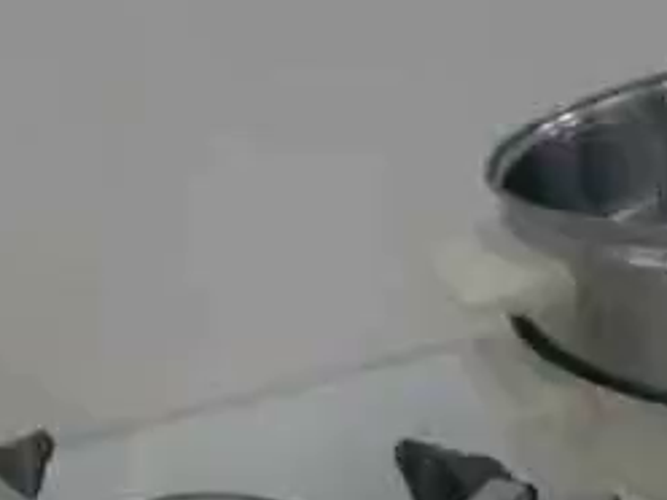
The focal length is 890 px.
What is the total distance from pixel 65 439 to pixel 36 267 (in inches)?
6.44

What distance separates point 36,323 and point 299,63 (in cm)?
31.6

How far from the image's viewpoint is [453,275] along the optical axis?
0.413 metres

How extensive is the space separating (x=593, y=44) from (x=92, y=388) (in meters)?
0.504

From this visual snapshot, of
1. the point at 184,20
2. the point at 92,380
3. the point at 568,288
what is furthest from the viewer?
the point at 92,380

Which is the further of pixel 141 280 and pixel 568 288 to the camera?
pixel 141 280

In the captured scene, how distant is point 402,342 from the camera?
790 mm

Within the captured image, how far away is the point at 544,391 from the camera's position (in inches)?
16.56

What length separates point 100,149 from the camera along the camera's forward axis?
0.711 meters

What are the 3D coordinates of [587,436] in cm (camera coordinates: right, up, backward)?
(11.0, -8.3, -42.0)

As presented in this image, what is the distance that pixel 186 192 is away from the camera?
73.1 centimetres

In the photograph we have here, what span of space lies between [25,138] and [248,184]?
0.189 m

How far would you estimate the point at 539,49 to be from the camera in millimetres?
735

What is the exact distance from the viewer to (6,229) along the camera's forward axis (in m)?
0.719

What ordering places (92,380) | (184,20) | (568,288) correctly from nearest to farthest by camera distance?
(568,288), (184,20), (92,380)

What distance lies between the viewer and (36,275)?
73.3 cm

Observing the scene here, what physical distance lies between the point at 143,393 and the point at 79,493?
0.366ft

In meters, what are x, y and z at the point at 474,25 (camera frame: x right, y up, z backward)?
(0.108, 0.177, -0.723)

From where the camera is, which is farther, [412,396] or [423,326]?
[423,326]

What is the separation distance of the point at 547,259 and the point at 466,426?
30.1cm

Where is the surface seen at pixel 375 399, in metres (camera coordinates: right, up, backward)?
(0.030, -0.120, -0.735)

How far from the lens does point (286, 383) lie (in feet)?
2.577

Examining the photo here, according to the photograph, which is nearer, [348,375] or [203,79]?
[203,79]
